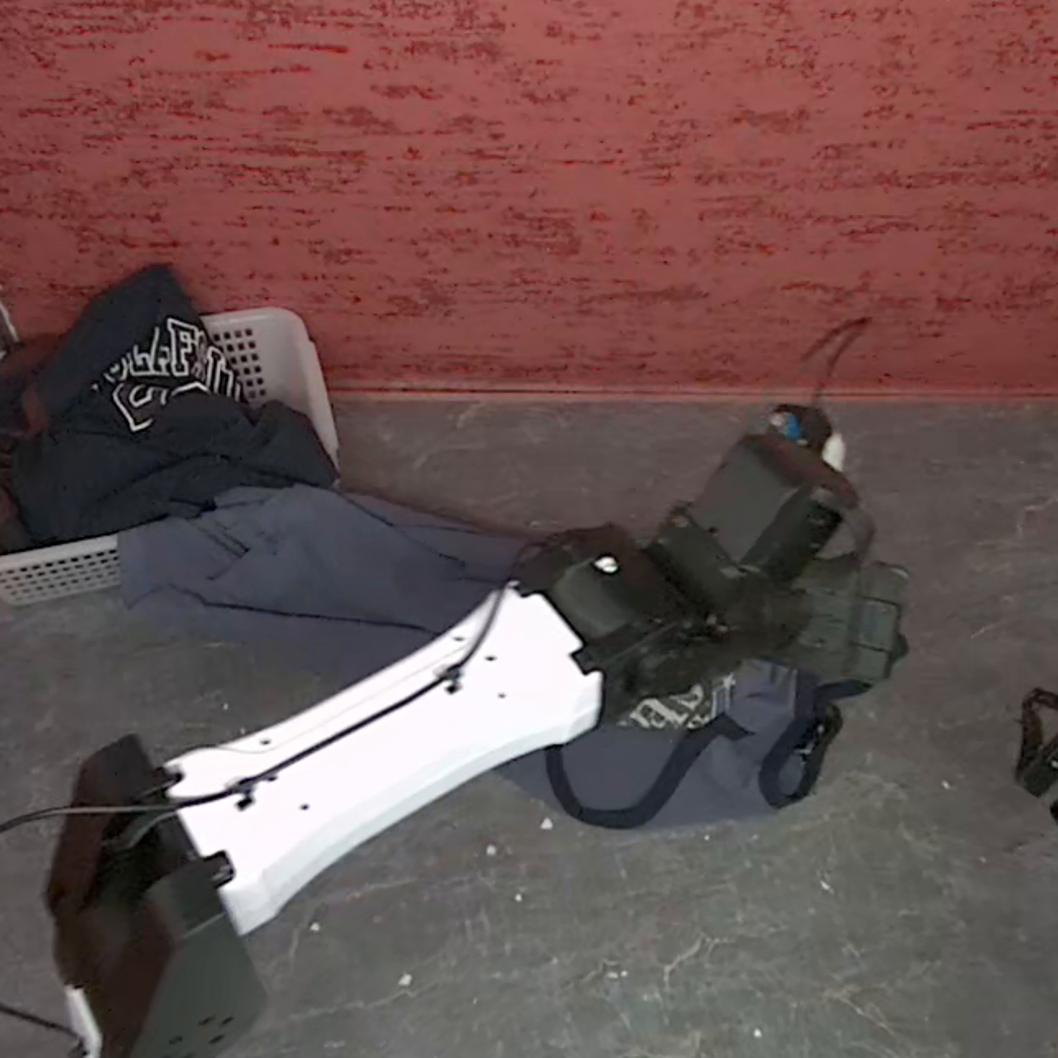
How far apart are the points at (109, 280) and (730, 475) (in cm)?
79.4
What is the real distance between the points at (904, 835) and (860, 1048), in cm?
17.4
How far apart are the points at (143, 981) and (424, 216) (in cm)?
78.7
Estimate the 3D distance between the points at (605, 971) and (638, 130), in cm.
68.5
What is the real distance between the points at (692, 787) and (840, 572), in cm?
35.5
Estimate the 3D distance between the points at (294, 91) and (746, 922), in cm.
75.8
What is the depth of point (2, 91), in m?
1.008
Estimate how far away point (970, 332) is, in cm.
121.0
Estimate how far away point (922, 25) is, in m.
0.950
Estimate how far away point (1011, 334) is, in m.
1.214
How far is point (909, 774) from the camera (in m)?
0.982
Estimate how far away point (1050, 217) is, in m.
1.108
